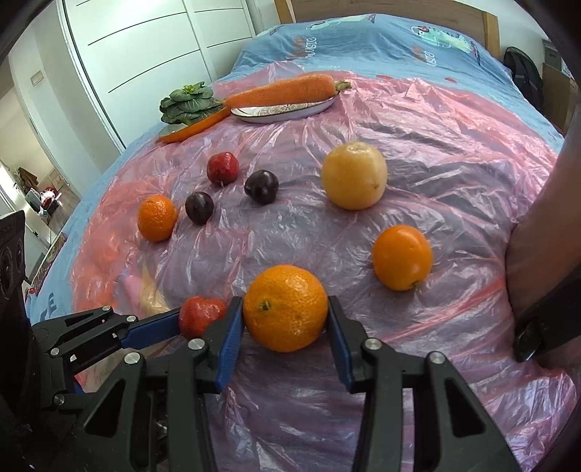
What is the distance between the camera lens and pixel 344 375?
2.74 inches

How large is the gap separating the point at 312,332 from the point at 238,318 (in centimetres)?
3.5

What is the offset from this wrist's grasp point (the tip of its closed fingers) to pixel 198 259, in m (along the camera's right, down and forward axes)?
(-0.066, -0.025, 0.033)

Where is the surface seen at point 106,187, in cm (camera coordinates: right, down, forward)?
(-36.3, -11.5, 34.1)

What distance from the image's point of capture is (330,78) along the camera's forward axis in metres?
0.273

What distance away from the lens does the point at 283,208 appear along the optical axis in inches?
6.86

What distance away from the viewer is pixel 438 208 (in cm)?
13.6

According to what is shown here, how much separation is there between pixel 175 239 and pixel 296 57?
98.9cm

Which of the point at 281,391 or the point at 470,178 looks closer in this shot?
the point at 281,391

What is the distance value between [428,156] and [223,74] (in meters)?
1.452

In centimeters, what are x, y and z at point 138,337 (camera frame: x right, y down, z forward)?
(-8.9, 5.8, 10.7)

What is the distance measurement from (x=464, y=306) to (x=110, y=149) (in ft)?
3.865

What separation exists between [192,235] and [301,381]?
14.3 cm

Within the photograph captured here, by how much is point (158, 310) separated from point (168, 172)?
0.637ft

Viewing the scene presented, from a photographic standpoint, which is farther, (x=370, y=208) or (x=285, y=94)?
(x=285, y=94)

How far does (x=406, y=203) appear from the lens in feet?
0.485

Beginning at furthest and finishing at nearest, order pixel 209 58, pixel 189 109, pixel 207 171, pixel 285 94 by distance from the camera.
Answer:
1. pixel 209 58
2. pixel 189 109
3. pixel 285 94
4. pixel 207 171

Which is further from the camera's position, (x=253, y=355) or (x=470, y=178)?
(x=470, y=178)

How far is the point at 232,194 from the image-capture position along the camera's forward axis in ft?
0.659

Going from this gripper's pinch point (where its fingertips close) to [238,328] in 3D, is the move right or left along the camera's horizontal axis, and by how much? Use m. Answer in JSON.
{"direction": "left", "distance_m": 0.023}

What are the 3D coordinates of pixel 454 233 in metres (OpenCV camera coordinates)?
(0.118, -0.007, 0.121)

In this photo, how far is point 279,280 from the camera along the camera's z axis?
4.10 inches

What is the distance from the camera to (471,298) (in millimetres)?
96

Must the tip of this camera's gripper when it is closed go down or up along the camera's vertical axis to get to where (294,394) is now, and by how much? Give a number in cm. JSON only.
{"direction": "down", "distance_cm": 4.0}

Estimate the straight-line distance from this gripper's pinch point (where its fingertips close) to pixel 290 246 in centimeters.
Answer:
4.1

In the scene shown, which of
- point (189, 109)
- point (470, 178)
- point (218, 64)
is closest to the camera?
point (470, 178)

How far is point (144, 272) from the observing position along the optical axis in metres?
0.170
